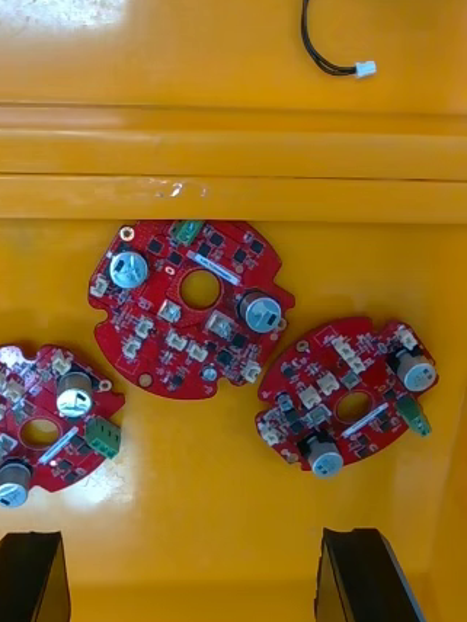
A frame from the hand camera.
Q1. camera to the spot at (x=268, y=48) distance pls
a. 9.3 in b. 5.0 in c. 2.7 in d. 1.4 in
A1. a

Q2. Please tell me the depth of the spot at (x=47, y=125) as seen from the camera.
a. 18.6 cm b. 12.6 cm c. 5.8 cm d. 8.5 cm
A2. a

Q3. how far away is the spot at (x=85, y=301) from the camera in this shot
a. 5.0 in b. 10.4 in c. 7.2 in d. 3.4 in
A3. b

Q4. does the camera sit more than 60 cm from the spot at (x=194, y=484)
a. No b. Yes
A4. a

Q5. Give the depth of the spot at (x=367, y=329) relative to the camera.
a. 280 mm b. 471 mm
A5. a

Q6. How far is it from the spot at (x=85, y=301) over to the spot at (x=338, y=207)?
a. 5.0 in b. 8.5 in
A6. a

